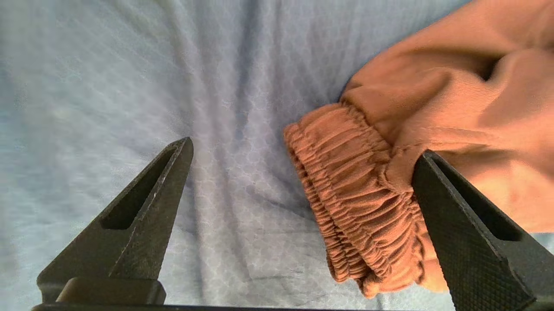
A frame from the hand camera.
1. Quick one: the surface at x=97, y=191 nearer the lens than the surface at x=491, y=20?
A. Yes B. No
A
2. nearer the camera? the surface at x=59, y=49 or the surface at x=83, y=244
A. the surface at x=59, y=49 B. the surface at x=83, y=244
B
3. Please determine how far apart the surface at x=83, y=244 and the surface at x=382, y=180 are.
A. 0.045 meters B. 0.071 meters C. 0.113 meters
C
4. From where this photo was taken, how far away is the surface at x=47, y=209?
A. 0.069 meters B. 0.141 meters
B
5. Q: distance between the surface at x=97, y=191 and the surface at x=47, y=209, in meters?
0.026 meters.
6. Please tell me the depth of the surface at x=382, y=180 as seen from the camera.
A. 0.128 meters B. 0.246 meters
A
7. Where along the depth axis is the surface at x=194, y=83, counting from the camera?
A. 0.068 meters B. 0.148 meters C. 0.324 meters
B
